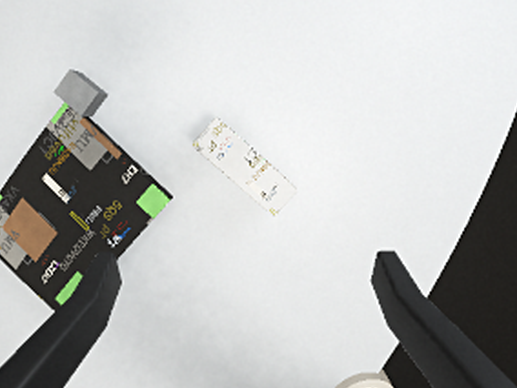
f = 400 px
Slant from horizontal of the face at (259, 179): 0 degrees
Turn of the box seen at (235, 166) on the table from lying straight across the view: 42 degrees
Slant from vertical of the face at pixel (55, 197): 90 degrees
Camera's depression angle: 80 degrees
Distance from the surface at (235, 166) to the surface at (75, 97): 173 millimetres
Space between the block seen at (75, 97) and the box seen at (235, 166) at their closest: 107 millimetres
